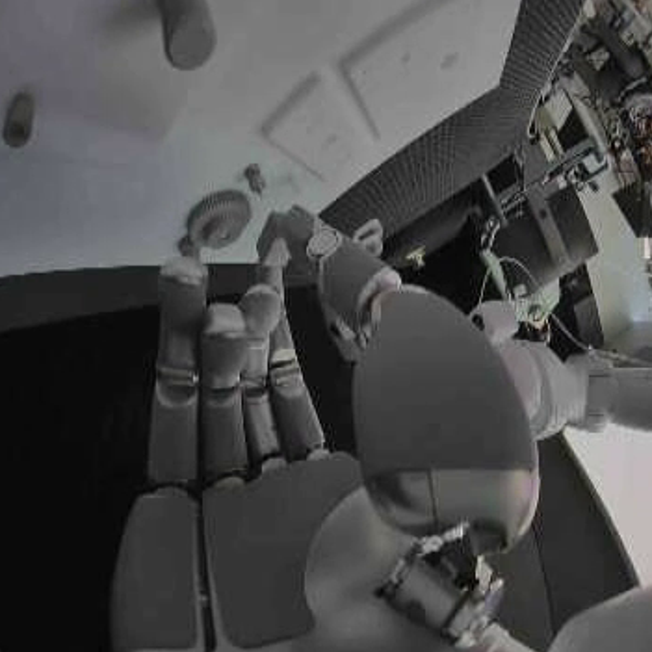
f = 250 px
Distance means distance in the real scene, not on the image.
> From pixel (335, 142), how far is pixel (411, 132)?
10.2 centimeters
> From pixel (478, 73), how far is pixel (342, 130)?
15.2 centimeters
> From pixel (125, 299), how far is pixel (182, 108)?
22.3 centimeters
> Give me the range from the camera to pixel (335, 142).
19.4 centimeters
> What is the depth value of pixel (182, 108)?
10.7 centimeters
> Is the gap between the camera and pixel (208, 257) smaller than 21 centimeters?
No
